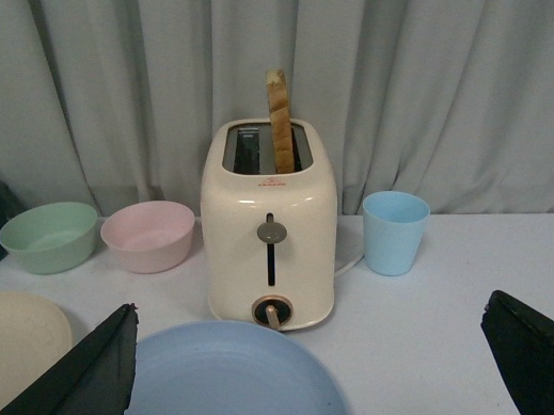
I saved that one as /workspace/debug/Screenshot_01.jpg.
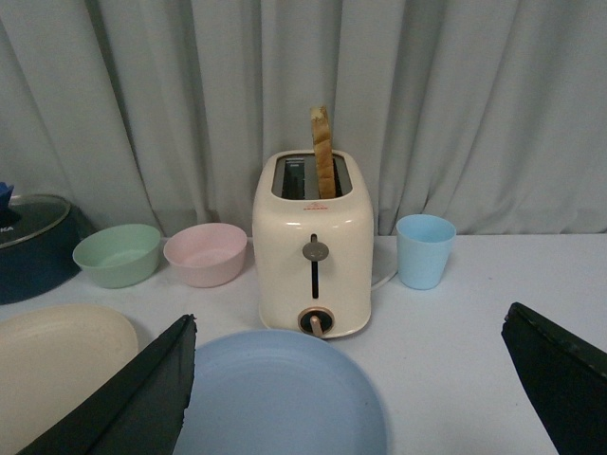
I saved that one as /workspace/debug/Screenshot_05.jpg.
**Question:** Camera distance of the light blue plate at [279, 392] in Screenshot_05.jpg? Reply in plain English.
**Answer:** The depth of the light blue plate at [279, 392] in Screenshot_05.jpg is 36.8cm.

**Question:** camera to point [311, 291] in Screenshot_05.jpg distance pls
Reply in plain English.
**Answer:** The depth of point [311, 291] in Screenshot_05.jpg is 38.9cm.

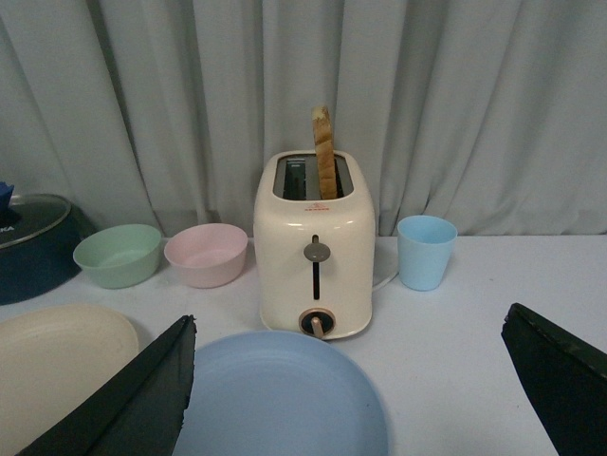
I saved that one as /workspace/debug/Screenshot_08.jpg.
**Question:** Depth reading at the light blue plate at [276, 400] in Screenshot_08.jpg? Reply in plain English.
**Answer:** From the lens, the light blue plate at [276, 400] in Screenshot_08.jpg is about 36.2cm away.

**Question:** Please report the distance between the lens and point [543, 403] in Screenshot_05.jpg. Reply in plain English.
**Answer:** Looking through the camera, point [543, 403] in Screenshot_05.jpg is about 8.5cm away.

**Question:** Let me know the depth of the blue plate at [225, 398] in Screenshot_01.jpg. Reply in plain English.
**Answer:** From the lens, the blue plate at [225, 398] in Screenshot_01.jpg is about 36.1cm away.

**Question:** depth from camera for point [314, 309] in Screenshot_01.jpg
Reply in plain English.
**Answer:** The camera sees point [314, 309] in Screenshot_01.jpg at a depth of 41.7cm.

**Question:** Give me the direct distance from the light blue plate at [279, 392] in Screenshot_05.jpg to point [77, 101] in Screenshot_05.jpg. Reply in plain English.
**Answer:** The distance of the light blue plate at [279, 392] in Screenshot_05.jpg from point [77, 101] in Screenshot_05.jpg is about 43.9cm.

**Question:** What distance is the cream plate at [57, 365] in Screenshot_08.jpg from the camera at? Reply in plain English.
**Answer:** The z-distance from the camera to the cream plate at [57, 365] in Screenshot_08.jpg is 40.5cm.

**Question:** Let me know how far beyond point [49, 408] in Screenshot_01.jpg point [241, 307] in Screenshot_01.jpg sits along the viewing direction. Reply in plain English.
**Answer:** The extra depth of point [241, 307] in Screenshot_01.jpg over point [49, 408] in Screenshot_01.jpg is 34.2cm.

